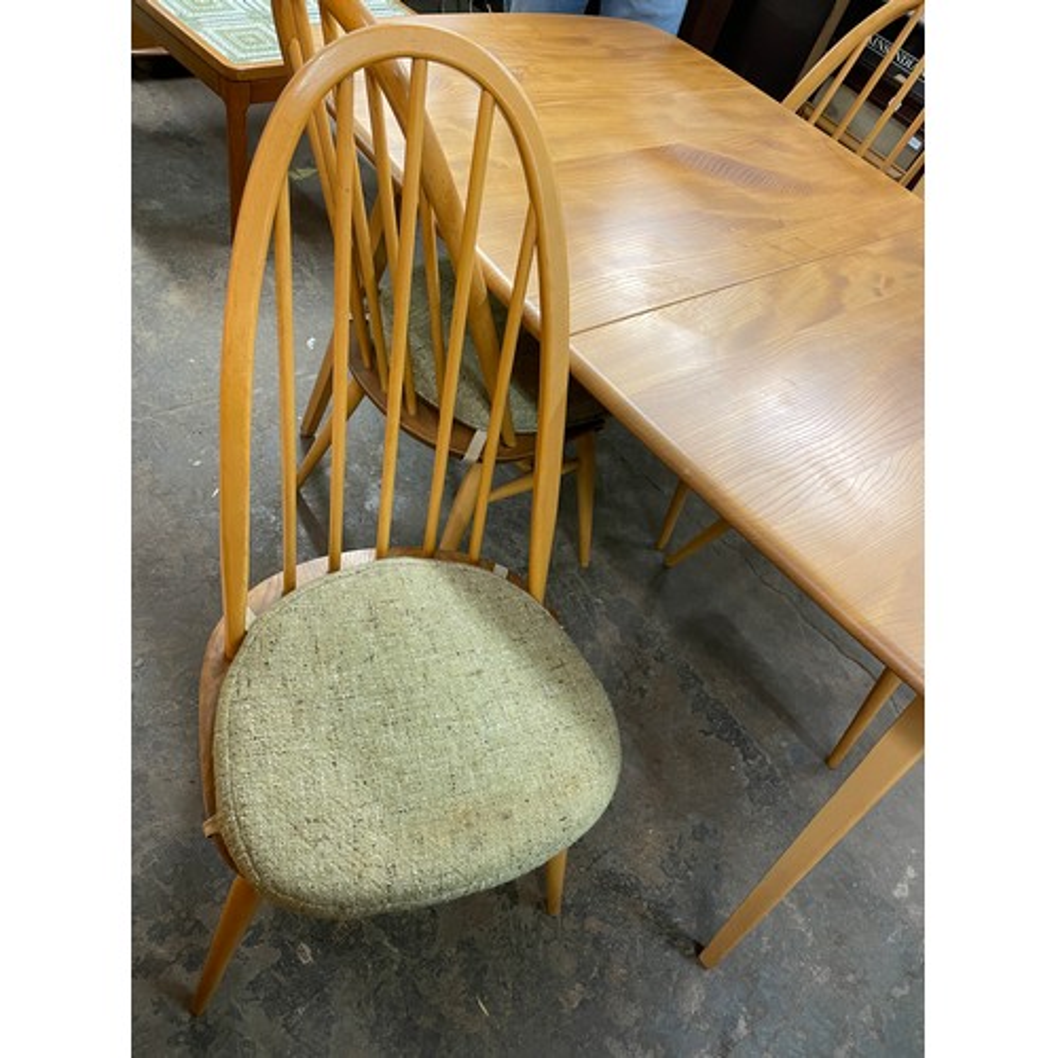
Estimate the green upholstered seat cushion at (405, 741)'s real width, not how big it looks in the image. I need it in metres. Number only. 0.376
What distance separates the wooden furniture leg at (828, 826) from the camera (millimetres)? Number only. 1128
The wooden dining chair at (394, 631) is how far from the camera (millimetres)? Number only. 1094
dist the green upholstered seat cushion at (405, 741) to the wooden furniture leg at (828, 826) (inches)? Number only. 17.8
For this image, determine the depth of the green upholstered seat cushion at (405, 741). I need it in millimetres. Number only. 1027
